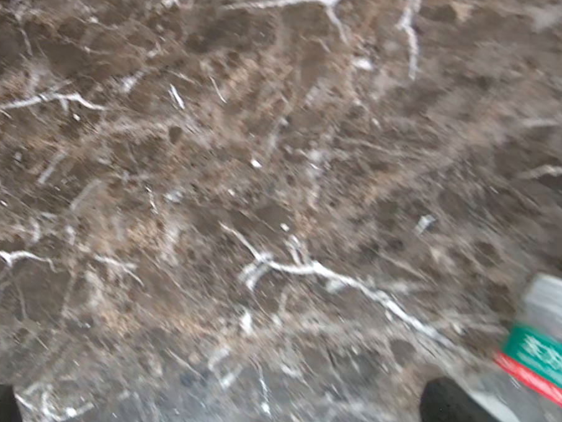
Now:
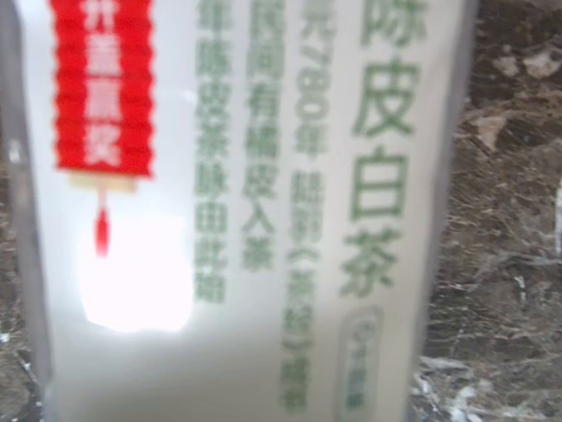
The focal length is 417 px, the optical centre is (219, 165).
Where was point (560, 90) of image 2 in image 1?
out of view
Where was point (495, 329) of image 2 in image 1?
out of view
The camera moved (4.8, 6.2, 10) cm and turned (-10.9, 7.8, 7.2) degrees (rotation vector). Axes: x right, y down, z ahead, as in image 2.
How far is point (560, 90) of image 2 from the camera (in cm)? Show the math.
In image 1: out of view, so can't triangulate
Depth ≈ 19.3 cm
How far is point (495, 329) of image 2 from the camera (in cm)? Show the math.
In image 1: out of view, so can't triangulate
Depth ≈ 19.9 cm
